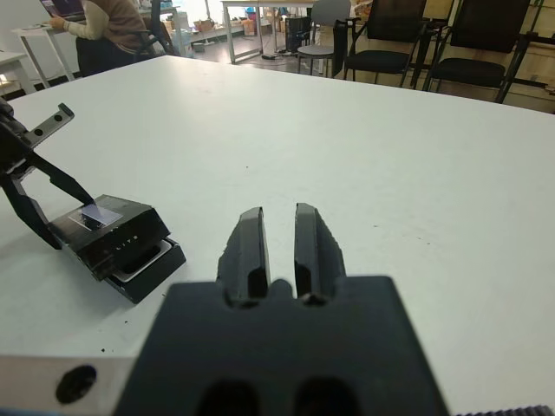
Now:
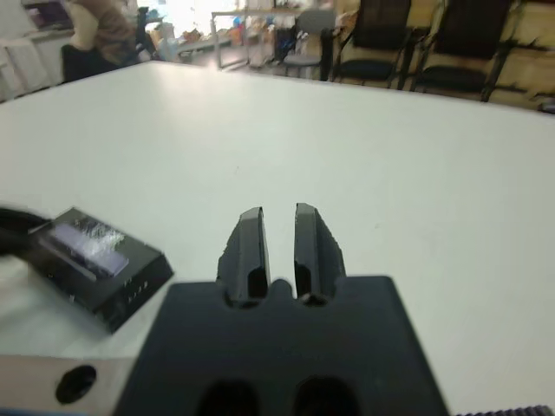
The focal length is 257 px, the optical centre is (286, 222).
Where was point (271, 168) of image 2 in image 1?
[277, 164]
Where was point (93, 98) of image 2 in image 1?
[109, 92]
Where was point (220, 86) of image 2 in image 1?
[231, 80]
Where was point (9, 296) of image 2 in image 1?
[36, 278]
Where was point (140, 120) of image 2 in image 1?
[154, 115]
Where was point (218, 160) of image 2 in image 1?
[227, 156]
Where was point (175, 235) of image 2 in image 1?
[186, 226]
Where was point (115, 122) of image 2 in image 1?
[131, 117]
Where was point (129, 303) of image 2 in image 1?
[145, 287]
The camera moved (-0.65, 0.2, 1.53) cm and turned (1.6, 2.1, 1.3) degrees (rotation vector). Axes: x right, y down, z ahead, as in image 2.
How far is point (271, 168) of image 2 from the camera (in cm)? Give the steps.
Same point in image 1: (277, 164)
Lens distortion: small
With the camera's turn undone = (277, 164) rotated by (-1.6, -2.1, -1.3) degrees = (266, 172)
Shift in x = 266 - 271 = -5 px, too small to triangulate
Estimated depth ≈ 31.1 cm
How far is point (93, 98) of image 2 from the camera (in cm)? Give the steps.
Same point in image 1: (109, 92)
Lens distortion: small
With the camera's turn undone = (109, 92) rotated by (-1.6, -2.1, -1.3) degrees = (94, 102)
Shift in y = 102 - 98 = 4 px, too small to triangulate
Estimated depth ≈ 55.3 cm
